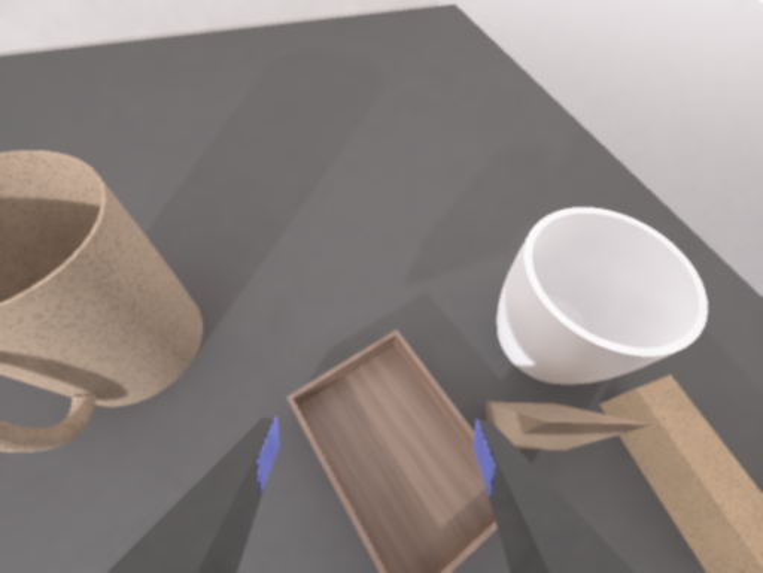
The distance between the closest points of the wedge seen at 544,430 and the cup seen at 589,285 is 13 millimetres.
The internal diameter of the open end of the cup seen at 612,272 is 85 millimetres.
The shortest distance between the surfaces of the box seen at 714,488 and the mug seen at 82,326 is 263 millimetres.
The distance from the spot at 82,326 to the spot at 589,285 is 290 millimetres.
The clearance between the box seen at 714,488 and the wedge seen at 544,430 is 29 millimetres.
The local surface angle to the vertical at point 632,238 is 1 deg.
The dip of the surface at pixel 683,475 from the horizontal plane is 90 deg.
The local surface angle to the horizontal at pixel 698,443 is 0 deg.
